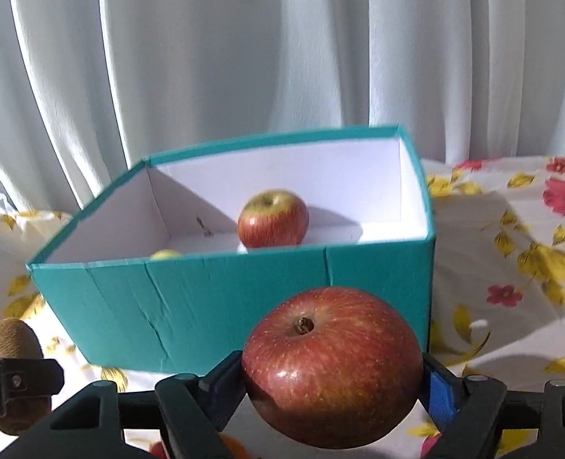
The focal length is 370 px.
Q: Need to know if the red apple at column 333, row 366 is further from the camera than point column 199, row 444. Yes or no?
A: Yes
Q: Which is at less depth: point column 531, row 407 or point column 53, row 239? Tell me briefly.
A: Point column 531, row 407 is nearer.
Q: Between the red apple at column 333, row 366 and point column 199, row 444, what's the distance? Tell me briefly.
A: They're about 1.9 in apart.
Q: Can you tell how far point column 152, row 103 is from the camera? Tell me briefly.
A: Close to 18.0 in.
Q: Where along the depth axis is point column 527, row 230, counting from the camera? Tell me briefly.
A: About 13.2 in from the camera.
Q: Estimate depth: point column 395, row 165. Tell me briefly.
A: About 14.0 in.
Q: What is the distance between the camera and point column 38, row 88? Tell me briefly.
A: 15.9 in or so.
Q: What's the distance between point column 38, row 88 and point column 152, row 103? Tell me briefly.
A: Roughly 6.7 in in a straight line.
